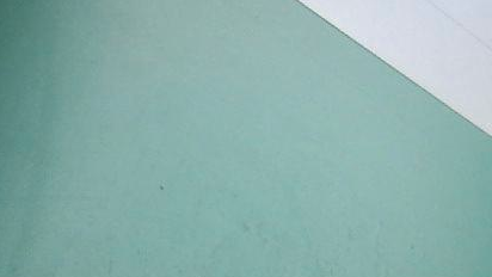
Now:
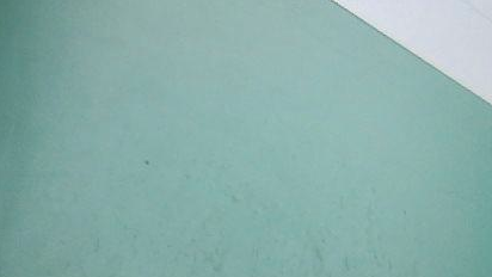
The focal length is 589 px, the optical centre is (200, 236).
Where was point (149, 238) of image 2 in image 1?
[161, 262]
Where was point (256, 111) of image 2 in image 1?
[269, 141]
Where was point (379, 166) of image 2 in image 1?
[388, 200]
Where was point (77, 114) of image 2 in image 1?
[96, 138]
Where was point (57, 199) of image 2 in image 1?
[74, 221]
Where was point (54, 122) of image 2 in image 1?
[74, 145]
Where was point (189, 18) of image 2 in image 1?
[208, 49]
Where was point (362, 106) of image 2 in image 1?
[373, 141]
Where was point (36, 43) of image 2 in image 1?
[60, 68]
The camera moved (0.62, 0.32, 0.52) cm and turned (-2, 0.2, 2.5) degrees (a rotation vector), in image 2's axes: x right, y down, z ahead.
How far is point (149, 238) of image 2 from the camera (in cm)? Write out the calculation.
Same point in image 1: (161, 262)
Lens distortion: small
With the camera's turn undone = (161, 262) rotated by (2, -0.2, -2.5) degrees = (160, 243)
Disparity in x = 160 - 149 = 11 px
Pixels from centre = 160 - 200 = -40 px
Depth = (focal length × move right - pixels from centre × move ahead) / disparity = (589 × 0.62 - (-40) × 0.52) / 11 = (365.18 - (-20.8)) / 11 = 385.98 / 11 = 35.1 cm
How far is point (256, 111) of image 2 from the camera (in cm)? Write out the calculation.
Same point in image 1: (269, 141)
Lens distortion: small
With the camera's turn undone = (269, 141) rotated by (2, -0.2, -2.5) degrees = (263, 117)
Disparity in x = 263 - 256 = 7 px, too small to triangulate
Depth by eye ≈ 44.3 cm
